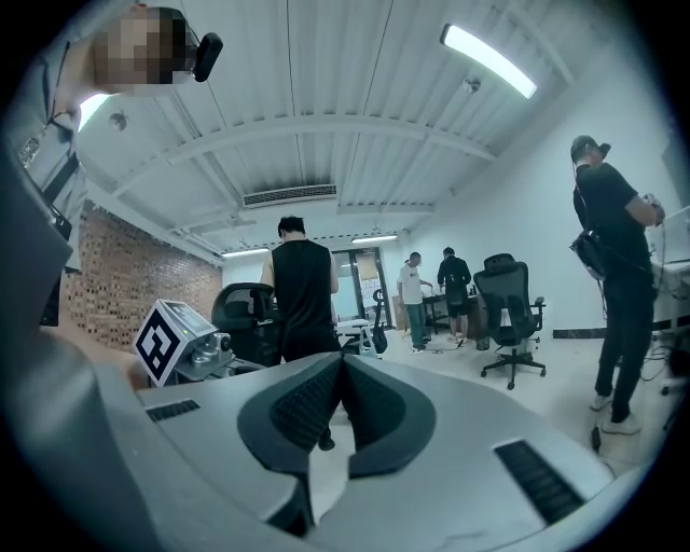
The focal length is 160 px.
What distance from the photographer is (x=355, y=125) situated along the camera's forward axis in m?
1.307

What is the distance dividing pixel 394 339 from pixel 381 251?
2368 mm

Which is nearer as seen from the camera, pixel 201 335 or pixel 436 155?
pixel 201 335

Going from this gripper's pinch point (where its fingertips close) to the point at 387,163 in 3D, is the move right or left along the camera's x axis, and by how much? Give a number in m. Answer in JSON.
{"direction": "right", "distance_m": 0.723}

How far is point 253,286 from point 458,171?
347.2 cm

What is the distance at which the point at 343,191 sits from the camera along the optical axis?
2690 millimetres

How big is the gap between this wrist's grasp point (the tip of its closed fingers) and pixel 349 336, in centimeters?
204.5

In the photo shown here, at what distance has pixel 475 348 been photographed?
1.852m

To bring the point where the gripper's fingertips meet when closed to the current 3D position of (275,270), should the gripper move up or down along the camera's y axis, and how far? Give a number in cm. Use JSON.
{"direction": "up", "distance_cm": 7.4}

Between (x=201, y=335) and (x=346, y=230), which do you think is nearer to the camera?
(x=201, y=335)

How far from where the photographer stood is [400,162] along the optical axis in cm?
210.2

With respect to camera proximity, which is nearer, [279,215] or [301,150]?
[301,150]

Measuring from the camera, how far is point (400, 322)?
4.148 meters

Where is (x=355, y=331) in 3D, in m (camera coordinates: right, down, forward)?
(0.203, 0.764, 2.078)

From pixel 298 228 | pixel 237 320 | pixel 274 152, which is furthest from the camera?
pixel 274 152

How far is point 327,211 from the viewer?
2672 mm

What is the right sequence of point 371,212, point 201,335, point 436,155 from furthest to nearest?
1. point 371,212
2. point 436,155
3. point 201,335

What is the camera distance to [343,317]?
4452 millimetres

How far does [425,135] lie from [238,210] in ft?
9.448

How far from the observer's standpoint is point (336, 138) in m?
1.641

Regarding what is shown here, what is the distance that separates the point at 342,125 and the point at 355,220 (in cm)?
248.9

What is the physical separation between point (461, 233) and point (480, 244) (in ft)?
1.525

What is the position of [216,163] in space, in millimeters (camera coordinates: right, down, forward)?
(-1601, -1433, 1564)

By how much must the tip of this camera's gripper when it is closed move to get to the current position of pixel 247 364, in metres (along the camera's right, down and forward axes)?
(-0.113, 0.066, 0.073)

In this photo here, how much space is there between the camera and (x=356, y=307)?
4.457 m

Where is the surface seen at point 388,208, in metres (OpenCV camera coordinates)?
(1.022, -1.365, 3.201)

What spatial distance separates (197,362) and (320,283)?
811 mm
